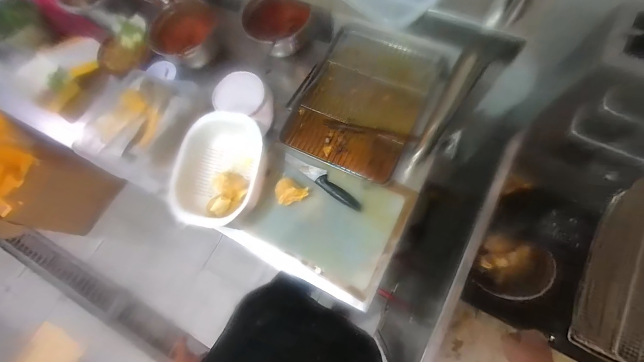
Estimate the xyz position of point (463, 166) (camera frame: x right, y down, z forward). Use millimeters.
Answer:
(555, -57, 1149)

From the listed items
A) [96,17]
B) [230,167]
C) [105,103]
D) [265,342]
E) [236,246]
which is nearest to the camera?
[265,342]

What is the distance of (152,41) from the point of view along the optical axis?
2.711 feet

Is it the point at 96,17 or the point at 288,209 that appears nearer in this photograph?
the point at 288,209

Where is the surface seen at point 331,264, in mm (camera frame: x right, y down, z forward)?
(21, 185, 651)

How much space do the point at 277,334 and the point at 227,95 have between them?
1.912ft

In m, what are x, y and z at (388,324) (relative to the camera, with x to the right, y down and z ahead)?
(0.259, 0.562, 1.145)

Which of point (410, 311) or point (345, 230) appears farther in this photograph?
point (410, 311)

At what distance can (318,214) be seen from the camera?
681 millimetres

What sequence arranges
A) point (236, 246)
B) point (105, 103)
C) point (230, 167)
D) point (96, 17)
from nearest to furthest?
1. point (230, 167)
2. point (105, 103)
3. point (96, 17)
4. point (236, 246)

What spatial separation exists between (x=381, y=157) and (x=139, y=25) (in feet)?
2.782

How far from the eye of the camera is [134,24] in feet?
2.930

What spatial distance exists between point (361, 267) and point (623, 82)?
55.1cm

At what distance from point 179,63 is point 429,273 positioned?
1123 millimetres

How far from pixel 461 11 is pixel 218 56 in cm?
71.1

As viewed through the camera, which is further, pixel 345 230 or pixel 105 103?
pixel 105 103

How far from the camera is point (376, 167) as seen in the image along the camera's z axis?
0.691 m

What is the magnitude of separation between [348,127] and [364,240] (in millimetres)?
285

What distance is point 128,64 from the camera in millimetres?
904

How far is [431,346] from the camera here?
0.568m

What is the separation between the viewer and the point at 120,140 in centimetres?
66.9

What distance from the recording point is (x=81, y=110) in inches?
34.93

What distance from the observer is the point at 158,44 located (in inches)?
32.88
